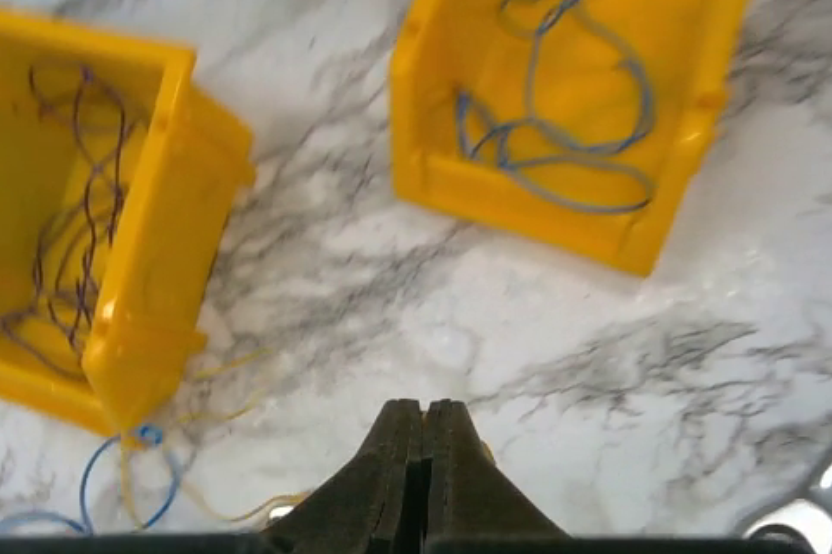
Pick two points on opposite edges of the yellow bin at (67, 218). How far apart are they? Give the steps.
True size ≈ 17.8 cm
Edges: (14, 399), (122, 37)
Apparent size = √((122 - 14)² + (399 - 37)²) = 378 px
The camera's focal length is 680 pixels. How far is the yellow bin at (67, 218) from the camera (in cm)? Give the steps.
Distance from the camera = focal length × true size / apparent size = 680 × 17.8 / 378 = 32.0 cm
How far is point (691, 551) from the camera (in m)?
0.033
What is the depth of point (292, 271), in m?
0.346
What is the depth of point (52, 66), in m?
0.319
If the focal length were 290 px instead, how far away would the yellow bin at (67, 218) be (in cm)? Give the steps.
Distance from the camera = focal length × true size / apparent size = 290 × 17.8 / 378 = 13.7 cm
